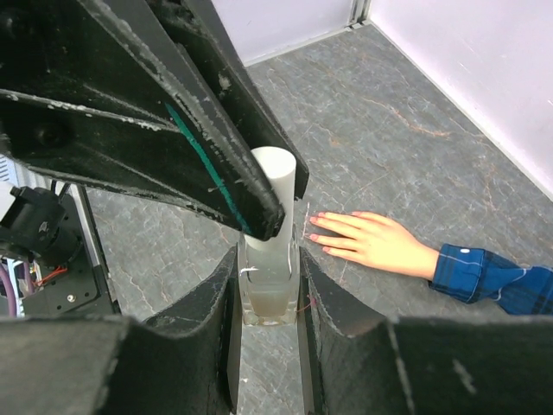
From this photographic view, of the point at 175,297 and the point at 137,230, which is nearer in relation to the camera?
the point at 175,297

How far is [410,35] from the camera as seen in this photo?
0.73m

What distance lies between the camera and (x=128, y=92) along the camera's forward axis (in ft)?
0.27

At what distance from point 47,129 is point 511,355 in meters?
0.11

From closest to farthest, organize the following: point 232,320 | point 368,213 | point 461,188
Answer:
point 232,320
point 368,213
point 461,188

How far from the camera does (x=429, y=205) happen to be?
563 mm

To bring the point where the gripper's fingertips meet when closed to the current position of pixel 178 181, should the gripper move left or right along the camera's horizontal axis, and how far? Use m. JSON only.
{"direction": "left", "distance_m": 0.025}

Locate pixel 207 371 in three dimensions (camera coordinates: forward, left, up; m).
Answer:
(0.062, 0.012, -0.030)

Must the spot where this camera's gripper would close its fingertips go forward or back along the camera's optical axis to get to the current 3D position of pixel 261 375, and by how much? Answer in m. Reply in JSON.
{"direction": "forward", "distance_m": 0.298}

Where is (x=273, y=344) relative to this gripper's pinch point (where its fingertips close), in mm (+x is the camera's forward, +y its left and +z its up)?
(316, 0, -167)

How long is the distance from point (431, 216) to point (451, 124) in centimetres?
21.3

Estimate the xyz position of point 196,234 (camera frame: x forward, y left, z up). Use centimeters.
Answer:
(54.1, 12.5, -4.3)

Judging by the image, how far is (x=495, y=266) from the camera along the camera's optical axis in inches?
17.70

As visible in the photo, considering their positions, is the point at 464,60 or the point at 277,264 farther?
the point at 464,60

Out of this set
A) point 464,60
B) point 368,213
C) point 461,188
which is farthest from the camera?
point 464,60

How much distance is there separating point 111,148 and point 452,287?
18.78 inches

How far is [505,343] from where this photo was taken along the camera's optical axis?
0.107 ft

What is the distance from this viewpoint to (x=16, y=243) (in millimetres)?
396

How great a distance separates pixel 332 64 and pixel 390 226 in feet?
1.31

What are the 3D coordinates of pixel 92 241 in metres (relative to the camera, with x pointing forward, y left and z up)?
(0.536, 0.291, -0.054)

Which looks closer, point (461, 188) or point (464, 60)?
point (461, 188)

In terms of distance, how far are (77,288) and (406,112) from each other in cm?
64.8

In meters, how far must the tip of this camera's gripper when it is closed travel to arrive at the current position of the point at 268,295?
0.03

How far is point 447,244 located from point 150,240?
45.6 cm

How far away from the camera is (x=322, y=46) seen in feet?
2.46

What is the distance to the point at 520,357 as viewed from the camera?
0.03 m

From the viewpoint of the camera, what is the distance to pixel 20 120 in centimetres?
9.0
